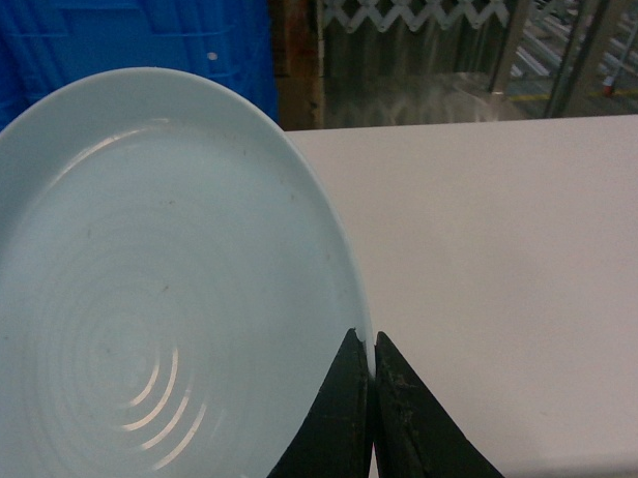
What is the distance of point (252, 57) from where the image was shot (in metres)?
0.652

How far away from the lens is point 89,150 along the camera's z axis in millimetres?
150

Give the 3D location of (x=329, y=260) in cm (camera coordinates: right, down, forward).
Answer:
(0.3, 0.6, 10.9)

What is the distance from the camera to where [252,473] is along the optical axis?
10.8 centimetres

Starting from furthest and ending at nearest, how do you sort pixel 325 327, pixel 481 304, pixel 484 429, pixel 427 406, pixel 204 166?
pixel 481 304 → pixel 484 429 → pixel 204 166 → pixel 325 327 → pixel 427 406

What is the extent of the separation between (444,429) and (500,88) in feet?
4.806

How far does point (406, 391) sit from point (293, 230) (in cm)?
5.6

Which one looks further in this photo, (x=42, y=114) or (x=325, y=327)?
(x=42, y=114)

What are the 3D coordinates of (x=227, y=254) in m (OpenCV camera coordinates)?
(-0.028, 0.005, 0.127)

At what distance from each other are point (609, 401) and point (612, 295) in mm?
121

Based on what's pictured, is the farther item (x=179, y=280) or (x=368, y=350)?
(x=179, y=280)

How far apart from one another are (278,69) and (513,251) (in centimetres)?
75.5

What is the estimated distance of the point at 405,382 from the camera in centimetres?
7.8

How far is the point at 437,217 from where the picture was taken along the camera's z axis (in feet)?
1.579

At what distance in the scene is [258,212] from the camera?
123 millimetres

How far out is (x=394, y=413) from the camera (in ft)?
0.238

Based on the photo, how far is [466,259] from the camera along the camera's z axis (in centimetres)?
42.9

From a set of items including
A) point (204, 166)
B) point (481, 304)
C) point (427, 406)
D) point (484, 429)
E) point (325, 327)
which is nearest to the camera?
point (427, 406)

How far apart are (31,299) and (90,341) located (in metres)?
0.030

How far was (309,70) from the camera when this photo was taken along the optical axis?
1050 millimetres

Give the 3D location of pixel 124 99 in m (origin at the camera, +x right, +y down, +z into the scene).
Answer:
(-0.063, -0.045, 0.137)

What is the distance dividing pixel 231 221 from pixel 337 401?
7.1cm

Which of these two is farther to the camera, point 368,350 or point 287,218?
point 287,218
